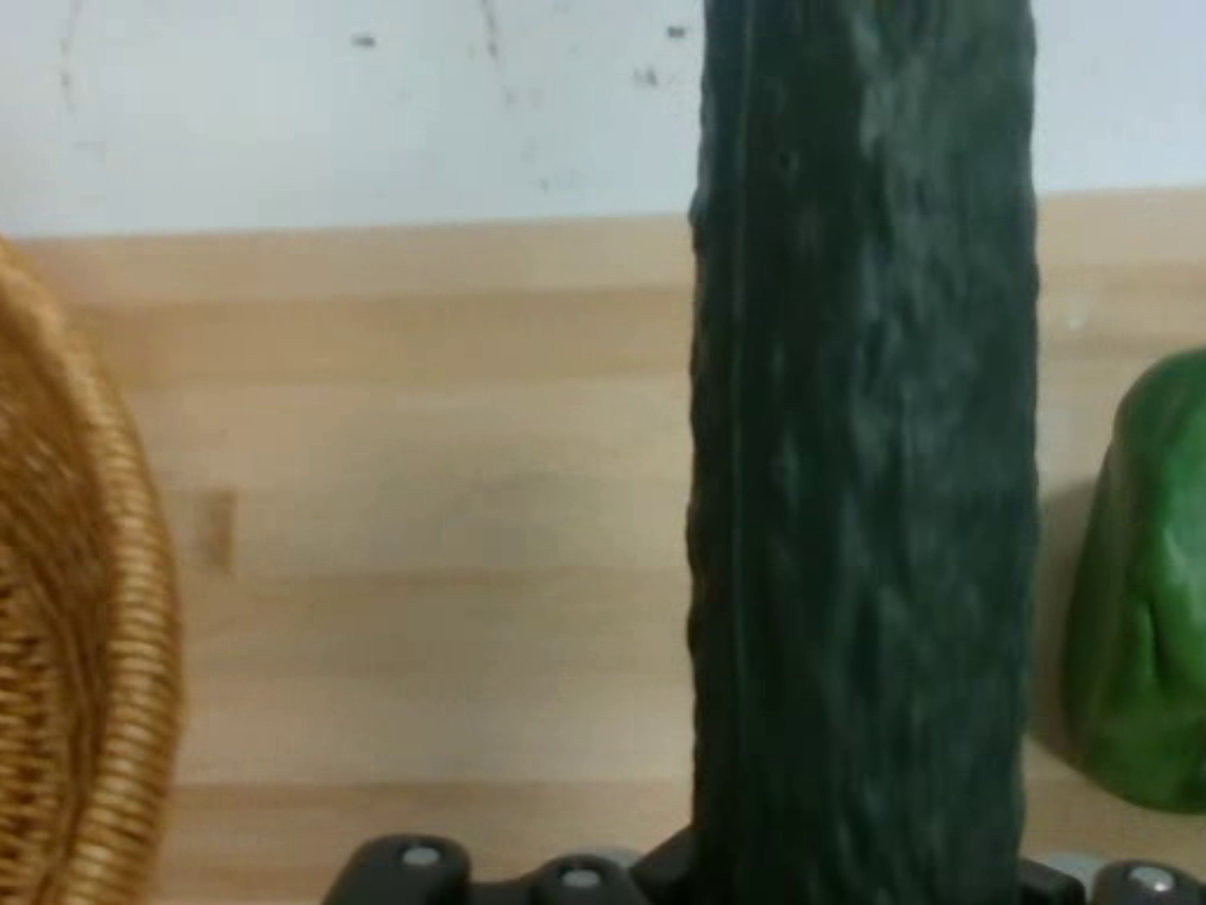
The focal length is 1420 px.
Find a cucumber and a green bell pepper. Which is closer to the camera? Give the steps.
Cucumber: pixel (867, 519), depth ~ 11.6 cm
Green bell pepper: pixel (1197, 592), depth ~ 24.1 cm
Comparison: 11.6 < 24.1
Closer: cucumber
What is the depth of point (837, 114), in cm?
11.5
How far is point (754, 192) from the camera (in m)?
0.119
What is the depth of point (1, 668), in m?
0.318
